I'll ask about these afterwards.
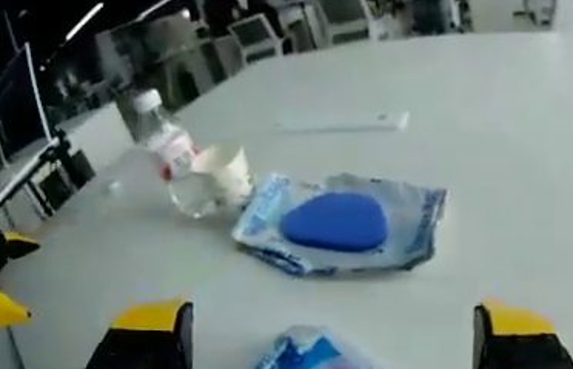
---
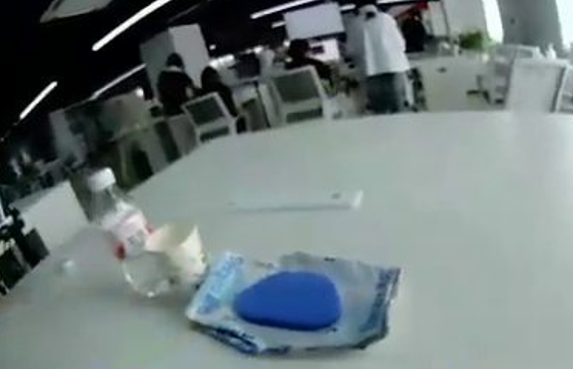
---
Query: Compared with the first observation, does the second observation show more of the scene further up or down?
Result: up
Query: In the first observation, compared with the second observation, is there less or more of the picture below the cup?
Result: more
